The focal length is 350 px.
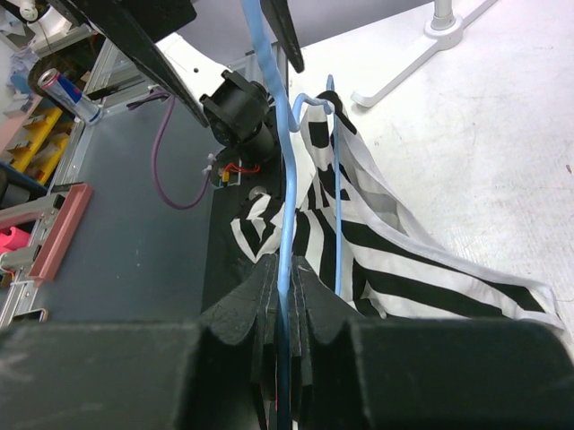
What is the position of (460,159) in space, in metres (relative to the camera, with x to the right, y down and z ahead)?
(0.229, -0.071, 0.458)

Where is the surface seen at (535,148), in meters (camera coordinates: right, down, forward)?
(0.307, -0.080, 0.427)

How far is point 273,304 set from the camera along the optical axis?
0.309 feet

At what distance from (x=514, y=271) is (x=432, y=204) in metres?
0.117

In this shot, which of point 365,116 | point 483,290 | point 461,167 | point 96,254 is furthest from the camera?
point 96,254

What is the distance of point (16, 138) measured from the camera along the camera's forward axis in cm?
218.4

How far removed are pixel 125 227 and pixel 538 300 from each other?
622 millimetres

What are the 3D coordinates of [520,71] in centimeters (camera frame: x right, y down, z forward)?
(32.8, -19.9, 48.6)

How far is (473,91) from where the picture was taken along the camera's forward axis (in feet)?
1.640

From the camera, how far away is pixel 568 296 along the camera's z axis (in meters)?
0.345

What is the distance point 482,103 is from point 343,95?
210 millimetres

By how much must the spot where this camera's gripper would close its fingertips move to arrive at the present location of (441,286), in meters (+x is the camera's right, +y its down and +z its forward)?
(0.160, 0.054, 0.204)

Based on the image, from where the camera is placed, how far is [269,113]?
24.63 inches

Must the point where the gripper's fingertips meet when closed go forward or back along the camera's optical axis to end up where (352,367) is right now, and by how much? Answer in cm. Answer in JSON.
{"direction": "back", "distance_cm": 11.4}

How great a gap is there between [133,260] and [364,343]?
2.053ft

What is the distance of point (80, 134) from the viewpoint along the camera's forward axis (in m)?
0.873

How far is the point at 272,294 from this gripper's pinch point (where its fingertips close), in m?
0.051

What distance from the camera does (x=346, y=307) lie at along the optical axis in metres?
0.088

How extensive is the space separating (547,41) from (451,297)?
0.412 meters

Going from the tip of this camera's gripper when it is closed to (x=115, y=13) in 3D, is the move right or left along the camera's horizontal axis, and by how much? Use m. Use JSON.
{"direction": "left", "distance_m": 0.093}

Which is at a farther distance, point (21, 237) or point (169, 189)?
point (21, 237)

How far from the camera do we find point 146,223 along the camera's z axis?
24.64 inches

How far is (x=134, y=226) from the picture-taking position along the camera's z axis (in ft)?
2.081

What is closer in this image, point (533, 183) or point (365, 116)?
point (533, 183)

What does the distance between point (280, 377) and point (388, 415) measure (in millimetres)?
69

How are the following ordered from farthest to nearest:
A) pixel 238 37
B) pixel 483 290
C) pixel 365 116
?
pixel 238 37
pixel 365 116
pixel 483 290
